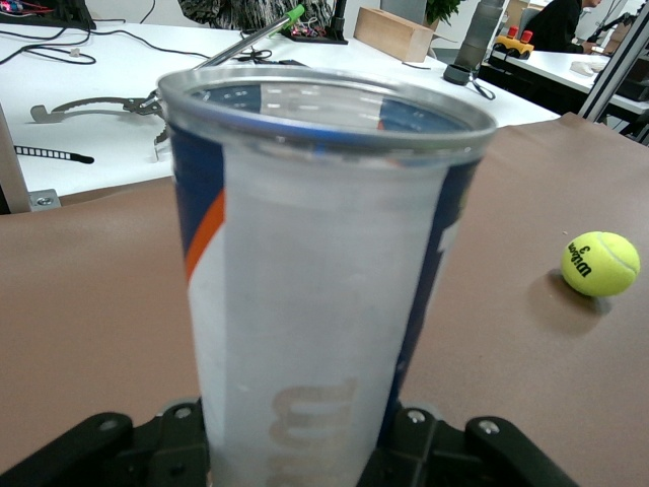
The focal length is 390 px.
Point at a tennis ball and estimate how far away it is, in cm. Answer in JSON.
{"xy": [600, 261], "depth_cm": 37.4}
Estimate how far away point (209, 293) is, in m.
0.085
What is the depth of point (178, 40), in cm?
86.2
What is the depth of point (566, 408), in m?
0.293
